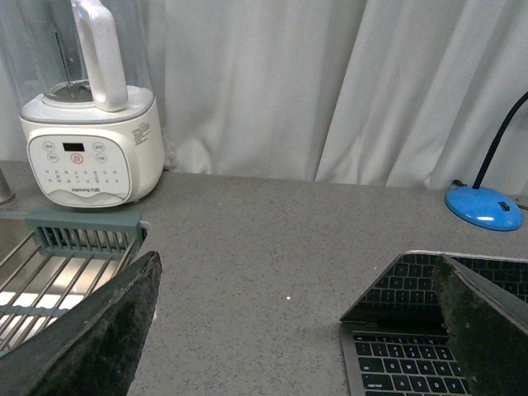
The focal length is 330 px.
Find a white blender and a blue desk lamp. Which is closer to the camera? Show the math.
White blender: at (91, 120), depth ~ 49.2 cm
Blue desk lamp: at (483, 206), depth ~ 62.5 cm
Comparison: 49.2 < 62.5
Closer: white blender
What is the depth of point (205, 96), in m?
0.658
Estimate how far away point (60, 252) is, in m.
0.590
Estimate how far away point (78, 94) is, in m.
0.538
